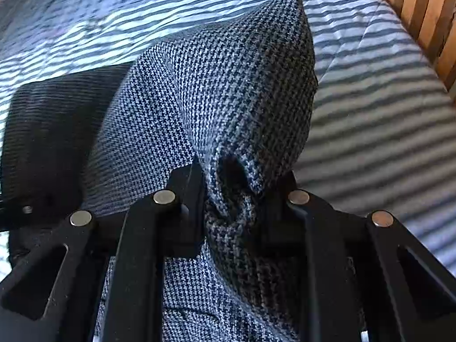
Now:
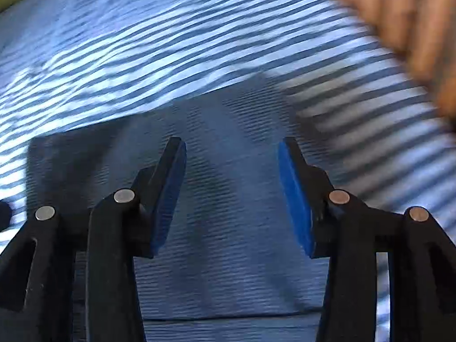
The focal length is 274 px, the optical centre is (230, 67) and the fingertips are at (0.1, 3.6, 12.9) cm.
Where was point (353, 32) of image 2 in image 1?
[393, 27]
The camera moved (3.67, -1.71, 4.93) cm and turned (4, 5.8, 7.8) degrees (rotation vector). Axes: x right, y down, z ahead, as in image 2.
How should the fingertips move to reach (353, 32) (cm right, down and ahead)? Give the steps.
In image 1: (393, 27)
Lens distortion: too large to triangulate
Depth by eye ≈ 31.5 cm
Right of the camera ≈ 15.3 cm
Down from the camera ≈ -4.4 cm
Offset = (right, down, depth) - fingertips = (15.3, -4.4, 31.5) - (0.1, 3.6, 12.9) = (15.2, -8.0, 18.6) cm
Between the fingers? no
